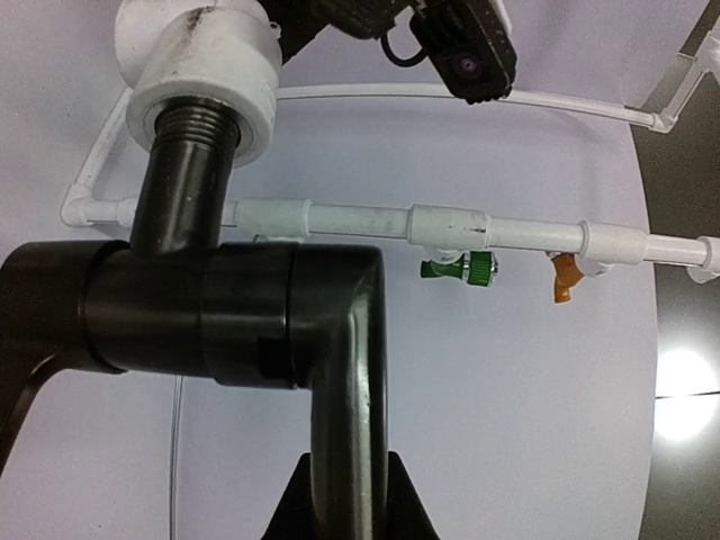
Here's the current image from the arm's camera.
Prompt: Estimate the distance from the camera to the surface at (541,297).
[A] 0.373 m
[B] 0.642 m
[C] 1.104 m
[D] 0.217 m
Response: B

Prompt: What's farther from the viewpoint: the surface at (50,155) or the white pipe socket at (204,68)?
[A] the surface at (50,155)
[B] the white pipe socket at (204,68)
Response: A

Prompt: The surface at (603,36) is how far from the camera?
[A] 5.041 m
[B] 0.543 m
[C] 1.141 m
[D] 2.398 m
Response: B

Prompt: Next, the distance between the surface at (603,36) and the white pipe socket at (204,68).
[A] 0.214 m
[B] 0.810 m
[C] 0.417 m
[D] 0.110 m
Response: B

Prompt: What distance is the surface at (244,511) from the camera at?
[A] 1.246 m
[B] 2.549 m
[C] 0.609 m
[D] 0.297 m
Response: C

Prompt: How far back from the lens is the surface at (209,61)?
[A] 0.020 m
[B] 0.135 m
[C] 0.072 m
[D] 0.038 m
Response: C

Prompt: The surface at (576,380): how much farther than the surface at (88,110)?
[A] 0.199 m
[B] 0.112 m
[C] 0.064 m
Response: A

